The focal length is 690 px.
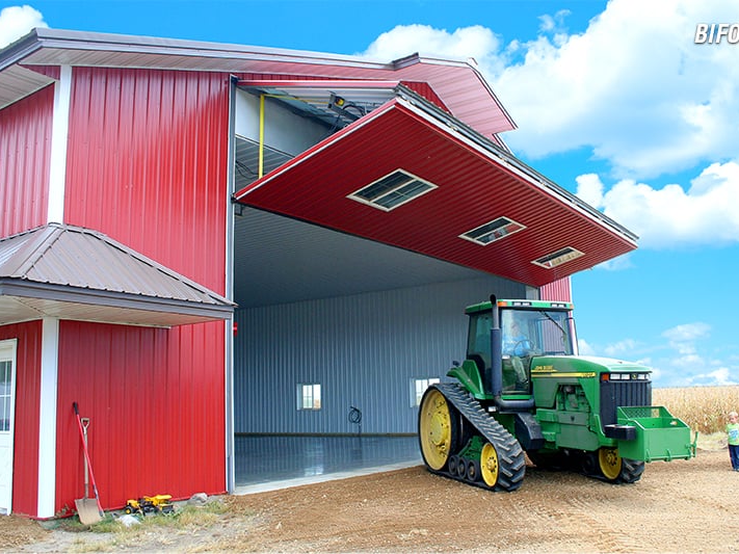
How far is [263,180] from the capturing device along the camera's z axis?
9.90 meters

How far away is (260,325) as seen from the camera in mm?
25645

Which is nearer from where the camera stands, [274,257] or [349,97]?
[349,97]

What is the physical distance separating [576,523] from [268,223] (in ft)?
30.8

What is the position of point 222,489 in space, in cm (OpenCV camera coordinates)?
(-199, 288, 938)

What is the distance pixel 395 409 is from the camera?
21.8 m

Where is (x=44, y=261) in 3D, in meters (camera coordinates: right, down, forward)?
(-3.39, -0.16, 7.22)

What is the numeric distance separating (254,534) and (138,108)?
565cm

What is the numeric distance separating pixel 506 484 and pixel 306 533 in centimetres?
300

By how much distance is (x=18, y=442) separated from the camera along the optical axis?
26.1 ft

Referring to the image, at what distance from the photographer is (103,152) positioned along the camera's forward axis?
878 cm

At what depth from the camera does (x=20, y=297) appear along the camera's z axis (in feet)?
21.9

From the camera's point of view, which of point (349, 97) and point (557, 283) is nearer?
point (349, 97)

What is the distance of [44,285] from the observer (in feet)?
22.1

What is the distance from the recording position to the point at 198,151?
9.78 m

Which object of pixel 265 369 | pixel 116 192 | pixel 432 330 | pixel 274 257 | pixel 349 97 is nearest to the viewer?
pixel 116 192

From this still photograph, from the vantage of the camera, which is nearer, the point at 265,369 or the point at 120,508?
the point at 120,508

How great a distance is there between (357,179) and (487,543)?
564 centimetres

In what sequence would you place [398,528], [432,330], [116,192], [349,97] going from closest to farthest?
[398,528]
[116,192]
[349,97]
[432,330]

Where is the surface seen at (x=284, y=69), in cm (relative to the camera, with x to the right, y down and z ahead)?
(-135, -330, 1096)

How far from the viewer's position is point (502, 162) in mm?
10305

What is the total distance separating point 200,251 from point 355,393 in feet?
45.8

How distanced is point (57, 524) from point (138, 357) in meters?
2.10
